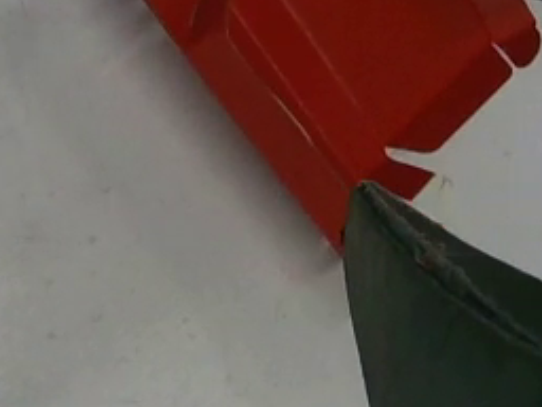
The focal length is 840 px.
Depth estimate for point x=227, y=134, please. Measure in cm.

35.6 centimetres.

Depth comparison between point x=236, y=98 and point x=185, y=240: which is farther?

Point x=185, y=240.

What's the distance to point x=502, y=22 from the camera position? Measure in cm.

41.6 centimetres.

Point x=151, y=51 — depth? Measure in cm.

33.4 centimetres.

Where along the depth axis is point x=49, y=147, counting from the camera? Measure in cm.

31.4 centimetres.

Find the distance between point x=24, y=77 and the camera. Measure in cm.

30.6 centimetres.

